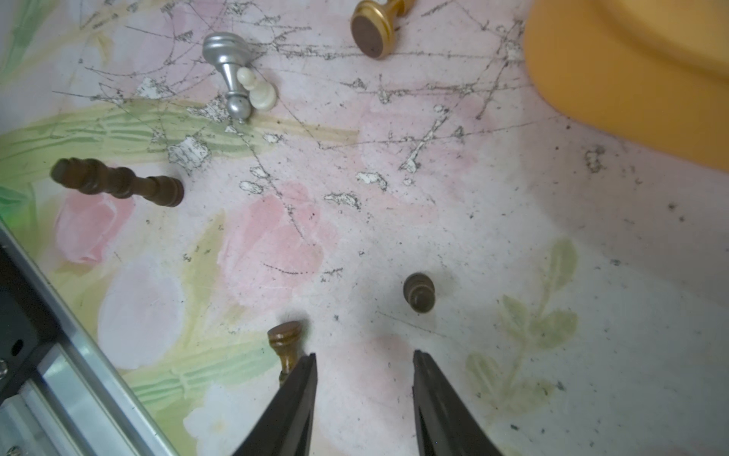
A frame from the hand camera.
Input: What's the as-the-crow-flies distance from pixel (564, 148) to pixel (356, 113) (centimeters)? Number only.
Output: 10.9
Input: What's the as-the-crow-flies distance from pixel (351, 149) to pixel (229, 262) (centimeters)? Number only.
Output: 9.5
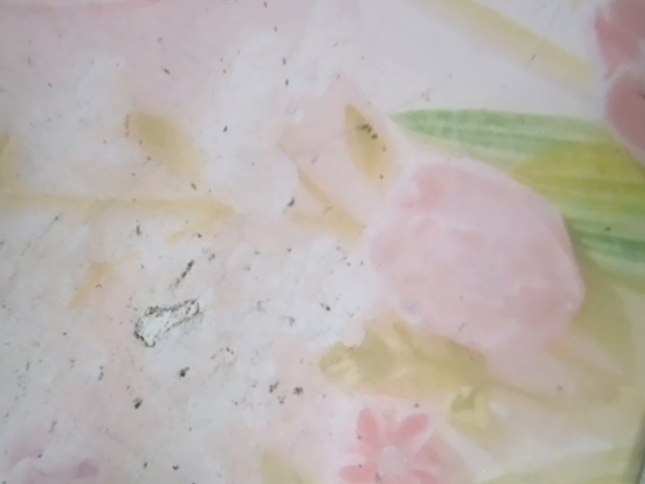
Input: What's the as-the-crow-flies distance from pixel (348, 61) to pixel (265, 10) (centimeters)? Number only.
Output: 2.8
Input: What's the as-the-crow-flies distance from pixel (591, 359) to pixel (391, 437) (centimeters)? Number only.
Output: 6.3
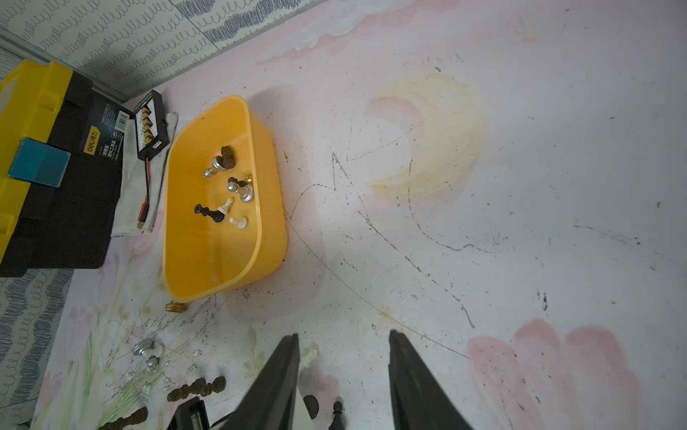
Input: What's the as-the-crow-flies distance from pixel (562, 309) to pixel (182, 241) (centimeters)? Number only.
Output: 42.4
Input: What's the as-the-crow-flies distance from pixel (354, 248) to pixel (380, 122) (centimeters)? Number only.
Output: 14.9
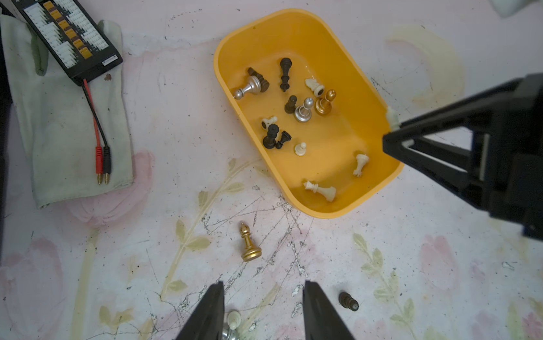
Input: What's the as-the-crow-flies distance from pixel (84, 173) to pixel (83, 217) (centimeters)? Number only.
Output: 5.0
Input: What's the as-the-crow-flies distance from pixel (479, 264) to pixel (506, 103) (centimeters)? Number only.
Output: 29.0
